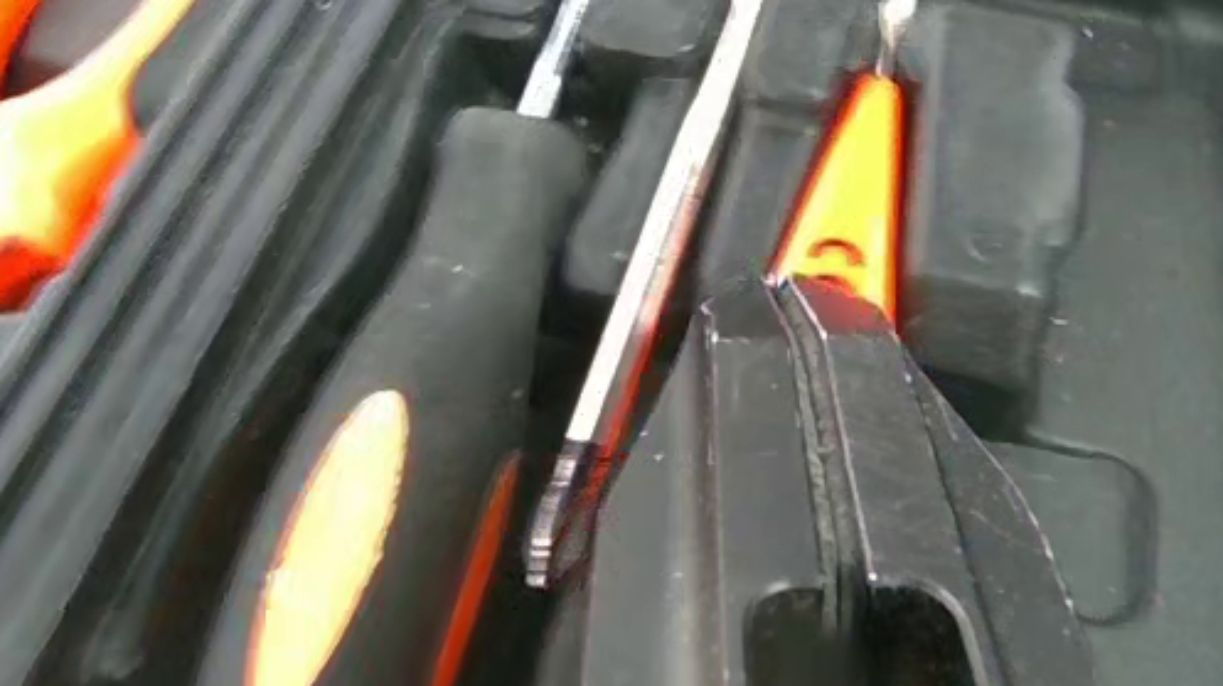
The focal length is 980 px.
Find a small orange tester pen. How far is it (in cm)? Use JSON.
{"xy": [850, 180], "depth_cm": 11.3}
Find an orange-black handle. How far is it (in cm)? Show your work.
Location: (380, 529)
Edge pixels: (284, 455), (505, 531)
Apparent span = √((505 - 284)² + (531 - 455)²) = 234 px
True span ≈ 2.3 cm
Depth = focal length · true span / apparent span = 980 · 2.3 / 234 = 9.6 cm
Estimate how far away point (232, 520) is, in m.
0.100
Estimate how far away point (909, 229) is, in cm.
10.9
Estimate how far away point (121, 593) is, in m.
0.092
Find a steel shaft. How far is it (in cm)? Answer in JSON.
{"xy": [677, 232], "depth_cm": 11.3}
